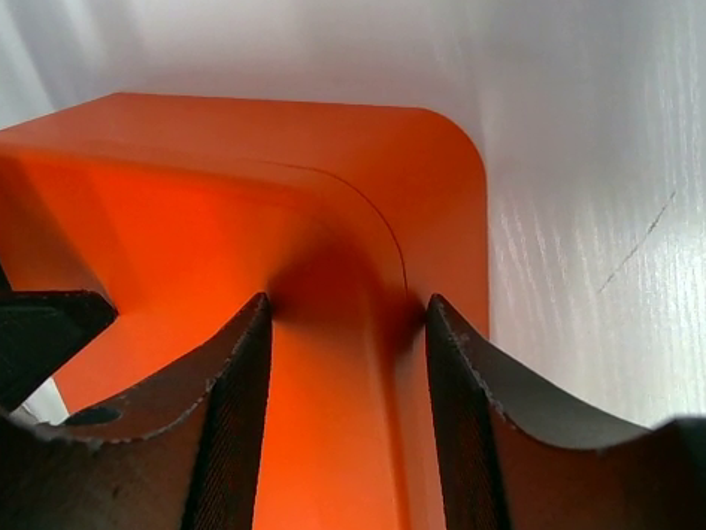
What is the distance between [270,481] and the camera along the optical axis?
3.37 inches

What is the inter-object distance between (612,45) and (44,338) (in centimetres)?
18.4

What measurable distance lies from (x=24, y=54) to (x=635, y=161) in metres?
0.26

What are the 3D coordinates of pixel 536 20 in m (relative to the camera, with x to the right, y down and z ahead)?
(0.044, -0.059, 0.137)

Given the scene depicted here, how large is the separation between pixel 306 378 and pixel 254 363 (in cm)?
5.6

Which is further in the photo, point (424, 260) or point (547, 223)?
point (547, 223)

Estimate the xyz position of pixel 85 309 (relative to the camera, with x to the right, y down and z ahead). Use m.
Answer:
(-0.087, 0.014, 0.192)

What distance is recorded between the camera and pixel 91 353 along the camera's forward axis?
221 mm

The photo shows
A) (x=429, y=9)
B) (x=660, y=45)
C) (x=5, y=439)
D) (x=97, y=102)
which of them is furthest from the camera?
(x=97, y=102)

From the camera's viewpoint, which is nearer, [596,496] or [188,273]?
[596,496]

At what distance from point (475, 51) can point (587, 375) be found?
10.4 cm

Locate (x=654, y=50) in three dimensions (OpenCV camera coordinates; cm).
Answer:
(6.8, -4.8, 12.7)

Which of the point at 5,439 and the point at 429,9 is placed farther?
the point at 429,9

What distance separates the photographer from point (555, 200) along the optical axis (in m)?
0.16

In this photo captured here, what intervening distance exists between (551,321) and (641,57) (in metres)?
0.08

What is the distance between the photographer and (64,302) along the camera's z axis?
0.19 m

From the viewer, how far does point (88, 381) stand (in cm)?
23.3

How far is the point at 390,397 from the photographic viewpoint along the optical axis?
14.1 centimetres

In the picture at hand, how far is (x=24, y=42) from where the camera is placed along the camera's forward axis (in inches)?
10.17

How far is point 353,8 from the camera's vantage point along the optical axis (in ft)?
0.53

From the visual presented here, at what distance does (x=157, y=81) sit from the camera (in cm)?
22.2

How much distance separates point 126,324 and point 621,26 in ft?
0.55

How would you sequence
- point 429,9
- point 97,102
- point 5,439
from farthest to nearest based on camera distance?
point 97,102
point 429,9
point 5,439
